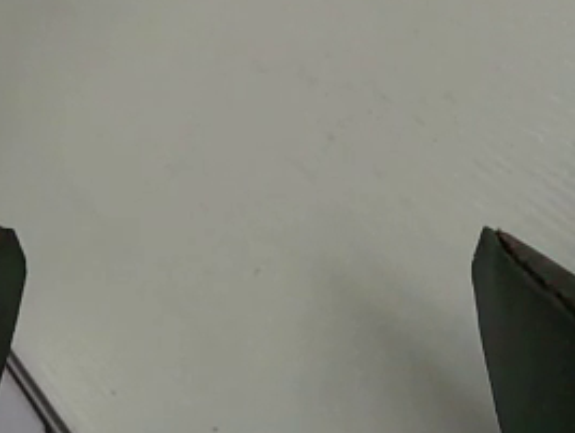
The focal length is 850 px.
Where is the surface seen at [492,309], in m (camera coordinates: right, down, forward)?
(0.034, 0.015, 0.142)

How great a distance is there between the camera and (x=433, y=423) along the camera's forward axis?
29.2cm

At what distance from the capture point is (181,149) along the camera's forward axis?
35.4 cm

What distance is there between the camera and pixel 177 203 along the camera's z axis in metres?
0.358

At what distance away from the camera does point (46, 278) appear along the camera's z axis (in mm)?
411

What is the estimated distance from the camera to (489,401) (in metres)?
0.279

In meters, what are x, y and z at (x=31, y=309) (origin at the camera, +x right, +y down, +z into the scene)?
(-0.126, 0.045, 0.419)

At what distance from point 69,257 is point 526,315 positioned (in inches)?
12.19

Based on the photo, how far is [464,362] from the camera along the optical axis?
0.933 ft

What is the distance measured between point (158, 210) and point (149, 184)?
0.041 feet

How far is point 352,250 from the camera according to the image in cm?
30.8

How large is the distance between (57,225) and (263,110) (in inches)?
5.29

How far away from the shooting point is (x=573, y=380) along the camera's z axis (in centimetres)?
10.4

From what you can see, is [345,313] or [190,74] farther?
[190,74]

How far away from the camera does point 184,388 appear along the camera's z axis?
360 mm

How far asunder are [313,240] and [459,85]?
0.080 metres

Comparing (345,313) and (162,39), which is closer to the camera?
(345,313)

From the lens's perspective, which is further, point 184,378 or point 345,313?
point 184,378

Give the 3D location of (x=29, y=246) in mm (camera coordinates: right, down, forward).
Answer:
(-128, 15, 417)

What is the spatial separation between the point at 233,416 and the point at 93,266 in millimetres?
100

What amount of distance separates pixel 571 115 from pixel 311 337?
126 millimetres
